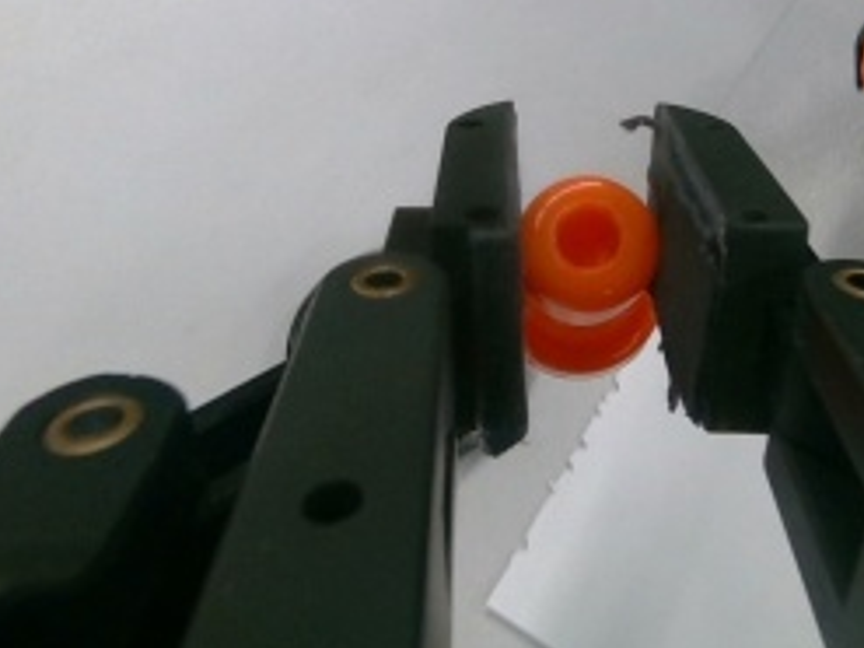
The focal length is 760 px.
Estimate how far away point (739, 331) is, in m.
0.08
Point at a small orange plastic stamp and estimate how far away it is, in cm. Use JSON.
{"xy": [589, 236], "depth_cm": 10.3}
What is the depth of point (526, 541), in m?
0.20
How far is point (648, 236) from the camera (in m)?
0.10
